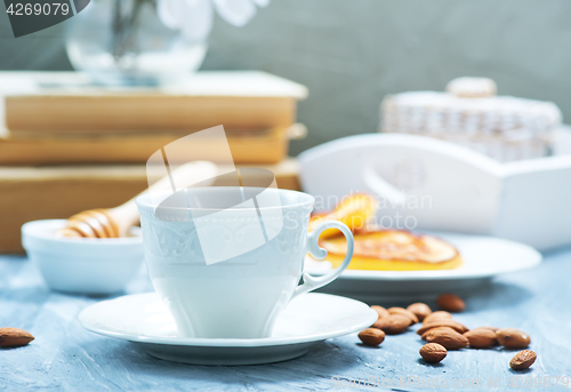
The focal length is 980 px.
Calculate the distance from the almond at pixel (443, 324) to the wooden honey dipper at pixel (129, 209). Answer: The distance is about 22.0 cm.
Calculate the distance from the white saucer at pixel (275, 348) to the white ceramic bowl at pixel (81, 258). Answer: The distance is about 17.1 cm.
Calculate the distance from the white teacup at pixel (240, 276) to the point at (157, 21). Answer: The distance is about 33.4 cm.
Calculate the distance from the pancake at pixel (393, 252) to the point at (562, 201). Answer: The distance is about 17.1 cm.
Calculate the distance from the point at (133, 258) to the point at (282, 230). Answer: The distance is about 15.5 cm.
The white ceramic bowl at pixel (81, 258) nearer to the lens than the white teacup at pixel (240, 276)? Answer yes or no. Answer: No.
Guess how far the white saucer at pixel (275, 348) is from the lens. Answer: Maybe 45.1 cm.
